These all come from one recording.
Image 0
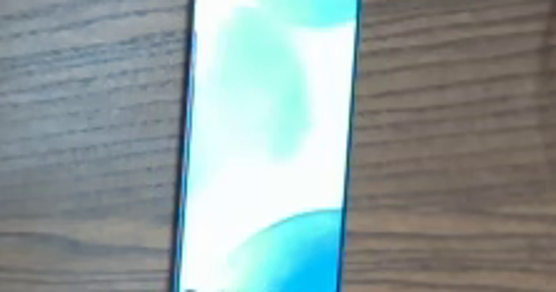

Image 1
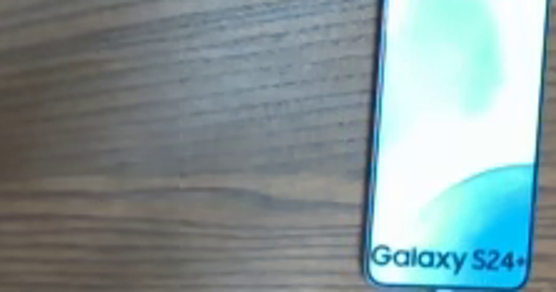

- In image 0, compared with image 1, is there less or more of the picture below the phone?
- Less
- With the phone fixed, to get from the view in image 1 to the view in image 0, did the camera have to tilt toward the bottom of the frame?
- No
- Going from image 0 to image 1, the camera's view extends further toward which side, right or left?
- Left
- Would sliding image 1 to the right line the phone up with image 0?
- No
